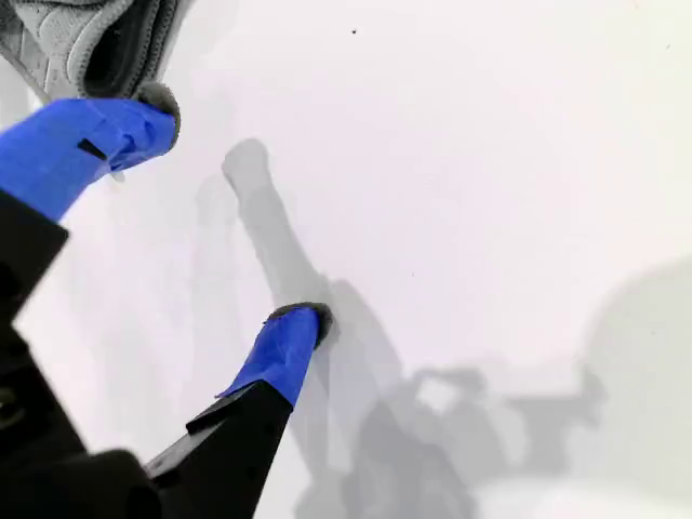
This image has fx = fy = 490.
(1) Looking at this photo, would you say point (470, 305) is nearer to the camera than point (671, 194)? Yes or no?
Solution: no
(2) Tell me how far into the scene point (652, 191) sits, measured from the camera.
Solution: 98 millimeters
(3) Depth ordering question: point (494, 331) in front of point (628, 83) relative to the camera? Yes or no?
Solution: no
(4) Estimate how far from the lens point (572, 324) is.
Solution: 109 millimeters
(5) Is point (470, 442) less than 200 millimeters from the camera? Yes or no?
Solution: yes
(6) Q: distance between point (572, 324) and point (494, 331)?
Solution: 17 millimeters
